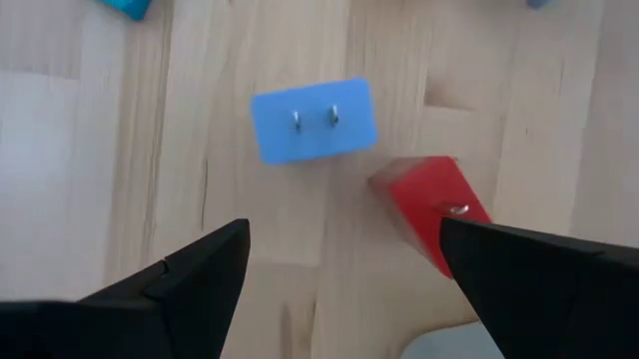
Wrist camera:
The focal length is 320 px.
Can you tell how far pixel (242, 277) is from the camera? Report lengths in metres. 0.099 metres
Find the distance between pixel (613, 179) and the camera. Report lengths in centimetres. 18.5 centimetres
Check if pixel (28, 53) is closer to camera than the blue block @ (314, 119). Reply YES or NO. NO
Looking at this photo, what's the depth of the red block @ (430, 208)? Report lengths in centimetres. 12.5 centimetres
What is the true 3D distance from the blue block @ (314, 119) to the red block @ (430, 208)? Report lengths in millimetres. 57 millimetres
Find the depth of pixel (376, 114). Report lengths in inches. 7.0 inches
